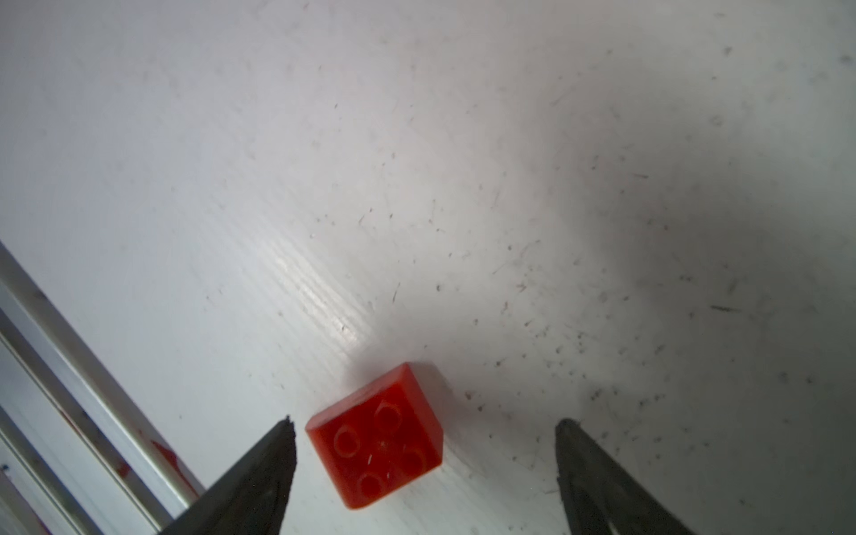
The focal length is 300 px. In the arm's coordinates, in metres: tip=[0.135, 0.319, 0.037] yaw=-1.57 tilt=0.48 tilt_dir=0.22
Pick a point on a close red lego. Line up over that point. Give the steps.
Close red lego: at (376, 437)
Where the gripper would land: (427, 414)
Gap right in the picture ≈ -0.018 m
Gap up in the picture ≈ -0.006 m
Picture right, in the arm's axes = (cos(yaw), sin(yaw)) = (cos(-1.57), sin(-1.57)) = (0.001, -1.000)
Picture up, in the arm's axes = (-sin(yaw), cos(yaw)) = (1.000, 0.001)
Move = gap right × picture right + gap up × picture up = -0.018 × (0.001, -1.000) + (-0.006) × (1.000, 0.001) = (-0.006, 0.018) m
Goal = tip + move = (0.135, 0.319) + (-0.006, 0.018) = (0.129, 0.337) m
Distance to move = √((-0.006)² + 0.018²) = 0.019 m
Lined up before the move (within 0.02 m)? 0.019 < 0.02, so yes
